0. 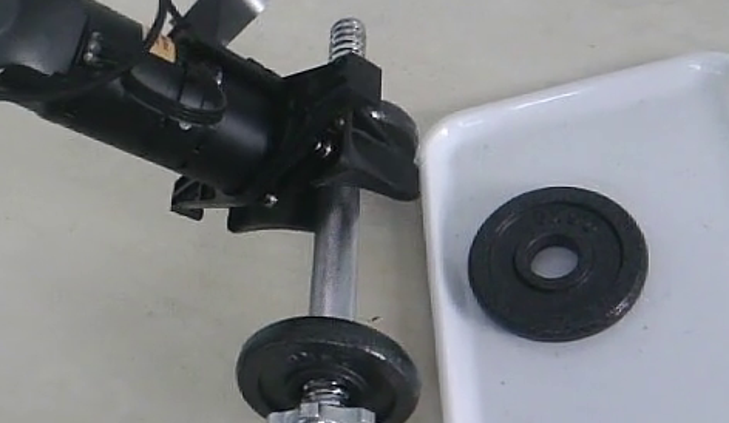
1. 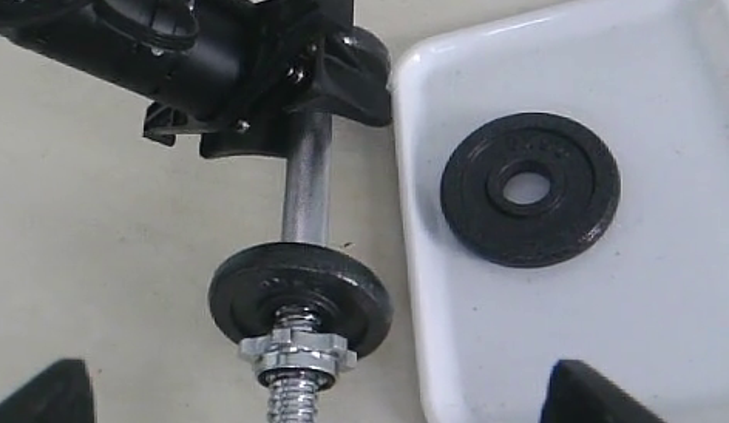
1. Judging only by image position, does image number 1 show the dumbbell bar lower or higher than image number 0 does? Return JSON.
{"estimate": "higher"}
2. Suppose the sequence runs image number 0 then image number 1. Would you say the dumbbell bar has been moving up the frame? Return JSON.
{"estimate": "yes"}
